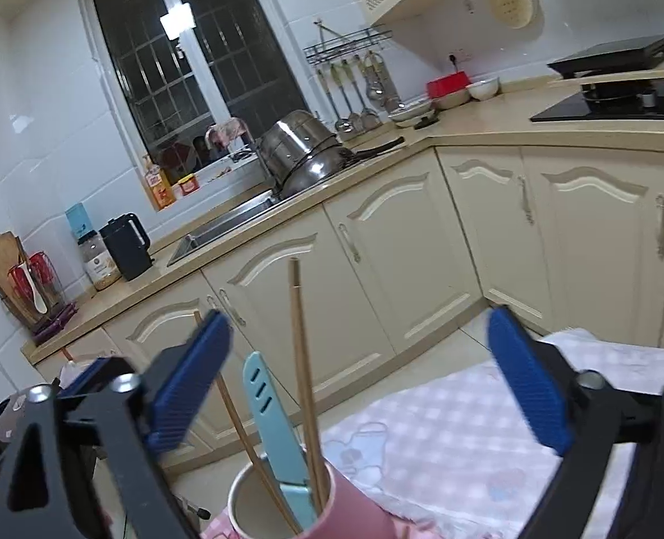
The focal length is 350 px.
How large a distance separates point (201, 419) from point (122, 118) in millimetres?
1366

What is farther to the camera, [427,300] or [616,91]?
[427,300]

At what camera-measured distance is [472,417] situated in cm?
28.2

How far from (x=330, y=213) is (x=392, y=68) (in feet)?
3.209

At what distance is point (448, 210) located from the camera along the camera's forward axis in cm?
117.0

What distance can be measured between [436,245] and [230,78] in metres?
1.207

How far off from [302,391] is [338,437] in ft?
0.552

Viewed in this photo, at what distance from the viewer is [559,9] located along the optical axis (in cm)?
73.6

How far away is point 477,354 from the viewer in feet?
3.973

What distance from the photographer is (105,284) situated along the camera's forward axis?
4.253 feet

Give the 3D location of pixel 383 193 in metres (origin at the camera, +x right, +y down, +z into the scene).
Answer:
(0.163, -0.244, 1.086)

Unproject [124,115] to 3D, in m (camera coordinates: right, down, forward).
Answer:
(-1.013, -0.683, 1.321)

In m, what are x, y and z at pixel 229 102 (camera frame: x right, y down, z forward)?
(-0.504, -0.771, 1.456)

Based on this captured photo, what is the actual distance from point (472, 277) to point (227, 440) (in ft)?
3.880

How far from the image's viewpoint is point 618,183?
0.491 m

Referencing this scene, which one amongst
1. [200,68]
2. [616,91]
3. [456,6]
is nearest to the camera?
[616,91]

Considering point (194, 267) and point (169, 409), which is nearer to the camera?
point (169, 409)

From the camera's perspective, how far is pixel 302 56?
1393 millimetres

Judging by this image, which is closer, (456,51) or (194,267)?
(194,267)

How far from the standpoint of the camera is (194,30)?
128.4cm

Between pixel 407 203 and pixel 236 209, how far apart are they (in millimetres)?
728

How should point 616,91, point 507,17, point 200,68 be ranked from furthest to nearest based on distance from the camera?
point 200,68 > point 507,17 > point 616,91

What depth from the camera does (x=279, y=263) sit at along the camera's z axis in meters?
1.065
